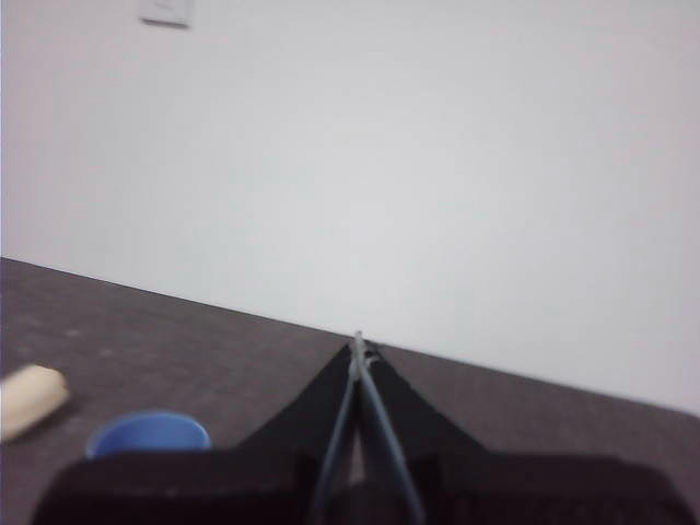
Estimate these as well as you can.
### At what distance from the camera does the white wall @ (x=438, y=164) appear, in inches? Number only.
29.2

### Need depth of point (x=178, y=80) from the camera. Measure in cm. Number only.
78.0

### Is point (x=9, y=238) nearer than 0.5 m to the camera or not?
No.

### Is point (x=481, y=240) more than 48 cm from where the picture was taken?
Yes.

